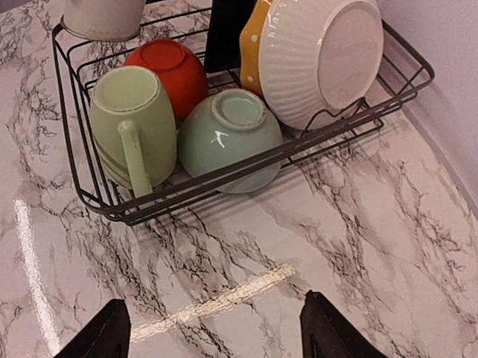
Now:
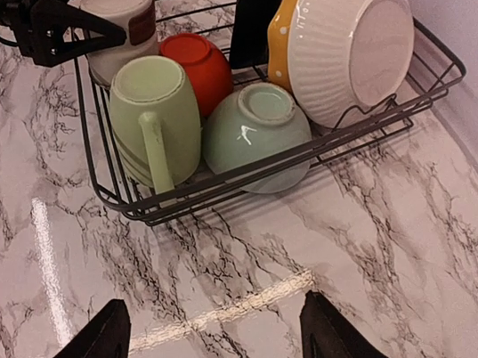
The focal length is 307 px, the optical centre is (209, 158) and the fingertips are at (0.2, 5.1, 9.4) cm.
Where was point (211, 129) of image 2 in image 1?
[186, 133]
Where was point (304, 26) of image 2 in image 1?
[275, 35]
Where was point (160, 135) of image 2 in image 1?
[138, 142]
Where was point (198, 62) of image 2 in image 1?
[173, 68]
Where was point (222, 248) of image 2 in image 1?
[198, 245]
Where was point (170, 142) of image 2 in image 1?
[147, 147]
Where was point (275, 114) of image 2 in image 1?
[247, 119]
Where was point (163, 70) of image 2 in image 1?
[140, 81]
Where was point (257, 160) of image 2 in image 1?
[231, 164]
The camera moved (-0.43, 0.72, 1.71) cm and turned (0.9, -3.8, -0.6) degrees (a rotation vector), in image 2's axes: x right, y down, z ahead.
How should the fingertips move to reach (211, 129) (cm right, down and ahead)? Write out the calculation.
Match in image 1: (186, 133)
Lens distortion: small
Corrected for the turn = (186, 133) rotated by (-0.9, 3.8, 0.6) degrees = (207, 138)
Parallax in y = 138 - 129 = 9 px, too small to triangulate
Depth by eye ~ 29.7 cm
Right of the camera = (x - centre x) * depth / focal length = (211 - 209) * 29.7 / 307 = 0.2 cm
Down from the camera = (y - centre y) * depth / focal length = (129 - 158) * 29.7 / 307 = -2.8 cm
From the fingertips = (right, down, depth) - fingertips = (0.2, -2.8, 29.7) - (0.2, 5.1, 9.4) = (0.0, -7.9, 20.3) cm
Between the fingers? no
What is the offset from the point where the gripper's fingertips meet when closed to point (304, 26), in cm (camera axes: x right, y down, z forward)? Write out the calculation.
Match in image 1: (275, 35)
Lens distortion: too large to triangulate
Depth by eye ~ 24.1 cm
Right of the camera ~ 8.3 cm
Down from the camera ~ -11.5 cm
From the fingertips = (right, down, depth) - fingertips = (8.3, -11.5, 24.1) - (0.2, 5.1, 9.4) = (8.1, -16.6, 14.7) cm
Between the fingers? no
